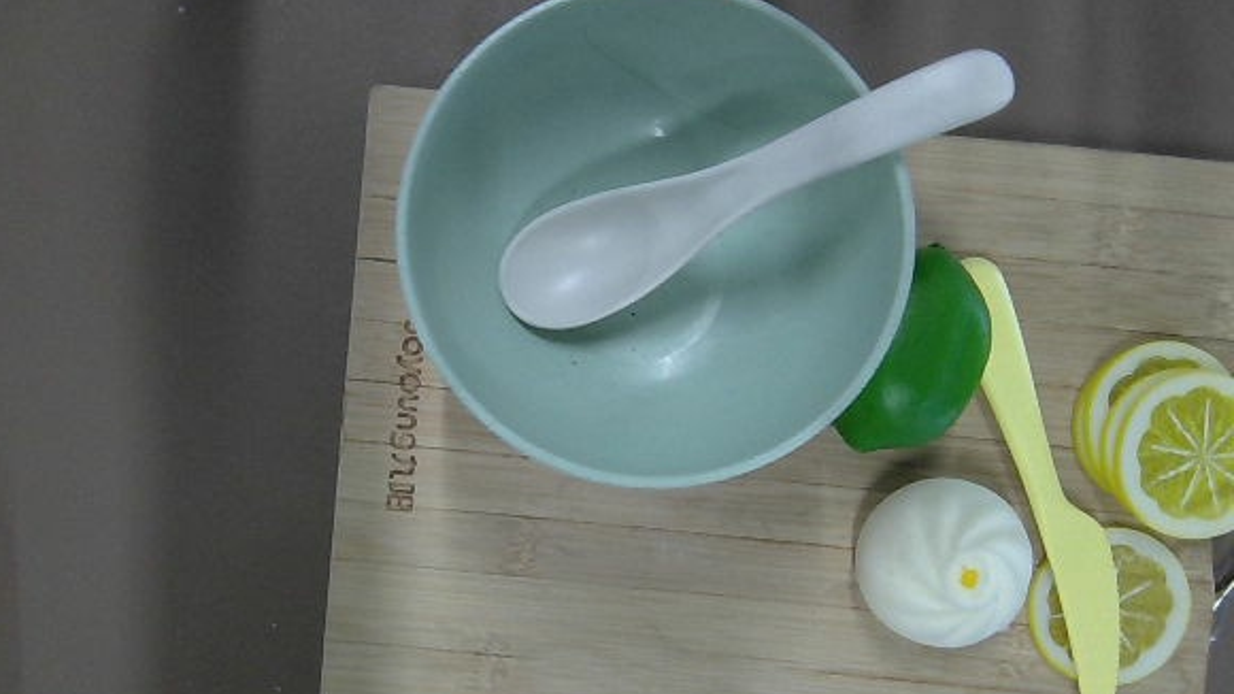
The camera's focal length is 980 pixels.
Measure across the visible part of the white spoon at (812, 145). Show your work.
True size ≈ 14.6 cm
Endpoints: (505, 299), (994, 55)
Size in pixels = √((994 - 505)² + (299 - 55)²) = 546 px
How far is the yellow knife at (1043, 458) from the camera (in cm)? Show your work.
True size ≈ 16.5 cm
Endpoints: (980, 260), (1116, 688)
Size in pixels = √((1116 - 980)² + (688 - 260)²) = 449 px
Distance = focal length × true size / size in pixels = 980 × 16.5 / 449 = 36.0 cm
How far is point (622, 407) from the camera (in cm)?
29.6
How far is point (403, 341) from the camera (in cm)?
36.1
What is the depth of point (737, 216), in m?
0.272
